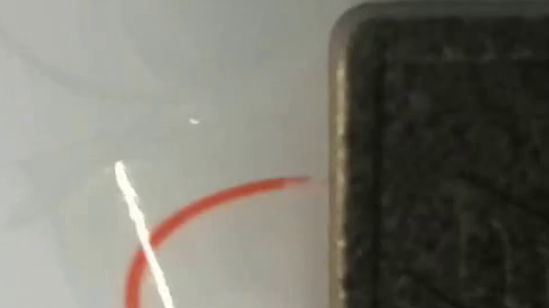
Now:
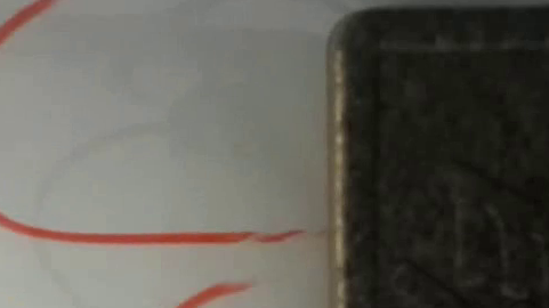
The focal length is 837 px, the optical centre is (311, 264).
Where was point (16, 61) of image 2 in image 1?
[224, 220]
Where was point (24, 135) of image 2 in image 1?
[206, 284]
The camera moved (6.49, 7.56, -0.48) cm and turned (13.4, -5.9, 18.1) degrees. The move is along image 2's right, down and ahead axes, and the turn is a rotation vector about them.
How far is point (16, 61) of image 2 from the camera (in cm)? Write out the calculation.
Match in image 1: (224, 220)
Lens distortion: small
With the camera's turn undone = (224, 220) rotated by (-13.4, 5.9, -18.1) degrees = (330, 430)
Disparity in y = 430 - 61 = 369 px
Pixels from centre = 430 - 264 = 166 px
Depth = (focal length · move down - pixels from centre · move ahead) / disparity = (837 · 7.56 - 166 · (-0.48)) / 369 = (6327.72 - (-79.68)) / 369 = 6407.4 / 369 = 17.4 cm
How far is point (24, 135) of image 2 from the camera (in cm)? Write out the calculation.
Match in image 1: (206, 284)
Lens distortion: small
With the camera's turn undone = (206, 284) rotated by (-13.4, 5.9, -18.1) degrees = (333, 500)
Disparity in y = 500 - 135 = 365 px
Pixels from centre = 500 - 264 = 236 px
Depth = (focal length · move down - pixels from centre · move ahead) / disparity = (837 · 7.56 - 236 · (-0.48)) / 365 = (6327.72 - (-113.28)) / 365 = 6441 / 365 = 17.6 cm
